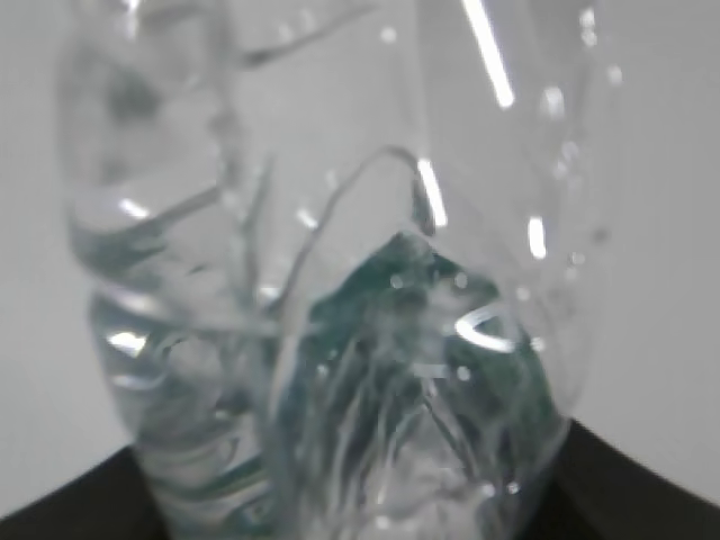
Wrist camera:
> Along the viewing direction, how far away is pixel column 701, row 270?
Somewhere near 33.0 cm.
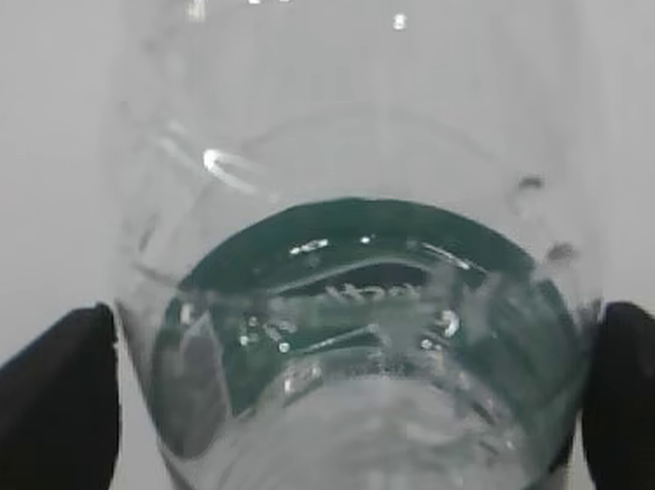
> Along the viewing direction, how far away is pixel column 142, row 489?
Somewhere near 20.0 cm.
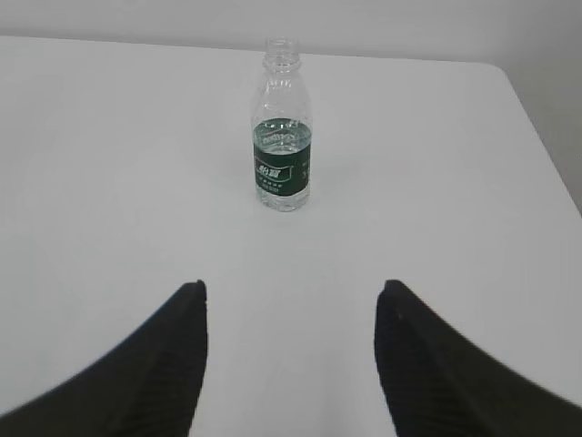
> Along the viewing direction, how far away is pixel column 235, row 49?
Somewhere near 70.4 cm.
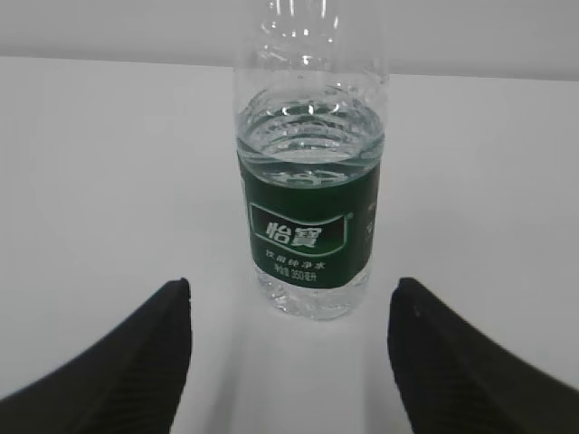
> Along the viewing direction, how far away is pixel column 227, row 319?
Somewhere near 21.6 cm.
